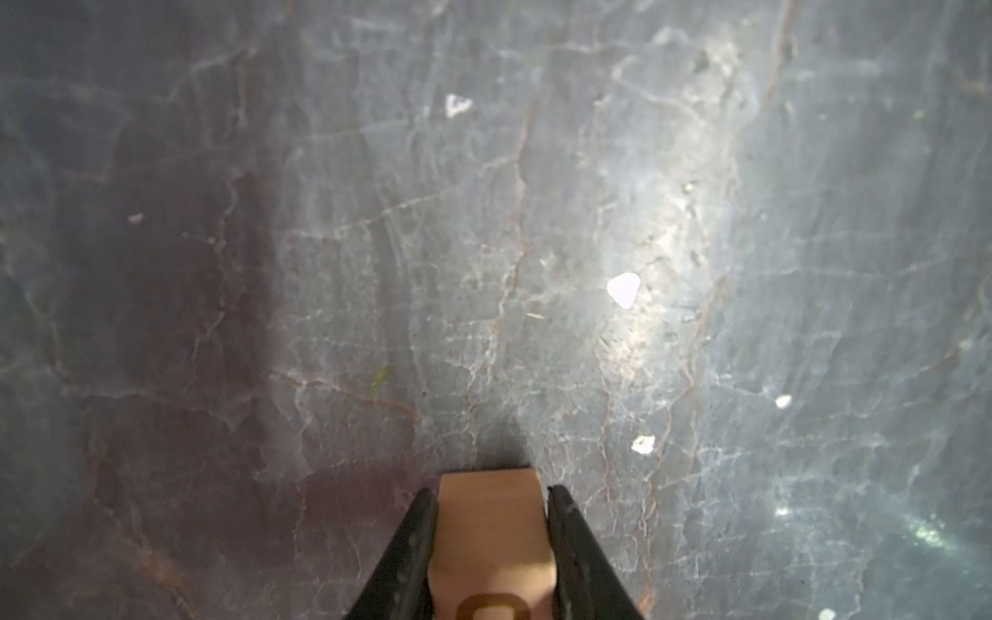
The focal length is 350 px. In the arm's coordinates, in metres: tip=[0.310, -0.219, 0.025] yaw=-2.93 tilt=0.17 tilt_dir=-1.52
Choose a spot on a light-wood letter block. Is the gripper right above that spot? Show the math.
Light-wood letter block: at (491, 531)
Where the gripper would land: (492, 504)
Offset right in the picture ≈ -0.001 m
Offset up in the picture ≈ 0.002 m
Picture right, in the arm's axes = (cos(yaw), sin(yaw)) = (cos(-2.93), sin(-2.93)) = (-0.978, -0.210)
Picture up, in the arm's axes = (-sin(yaw), cos(yaw)) = (0.210, -0.978)
Move = offset right * picture right + offset up * picture up = -0.001 * (-0.978, -0.210) + 0.002 * (0.210, -0.978) = (0.001, -0.002) m
New position = tip + move = (0.310, -0.219) + (0.001, -0.002) = (0.311, -0.221) m
Distance to move = sqrt(0.001^2 + (-0.002)^2) = 0.002 m
Lined up (within 0.02 m)? 0.002 < 0.02, so yes
